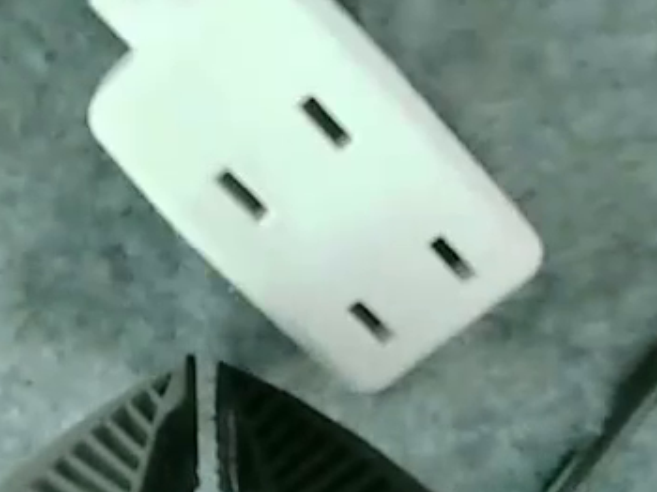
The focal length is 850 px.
Quick one: depth of the white socket at (320, 218), in centimetres? Number only.
=> 9.4
Pixel (38, 0) vs pixel (443, 429), which is nearer the lens?
=> pixel (38, 0)
Along the viewing direction, how far away is pixel (87, 68), in centimetres? Number only.
=> 10.6
How far does pixel (21, 211) lie from the point of view of this shot, in centimetres? Number only.
=> 11.3
How far is pixel (38, 0) away from the white socket at (320, 218), in centimetres? Number only.
=> 4.5
distance from camera to pixel (415, 355), in centimetres? Number only.
=> 10.1
Let me know the depth of pixel (89, 149). (Unit: centimetres) Number only.
=> 11.0
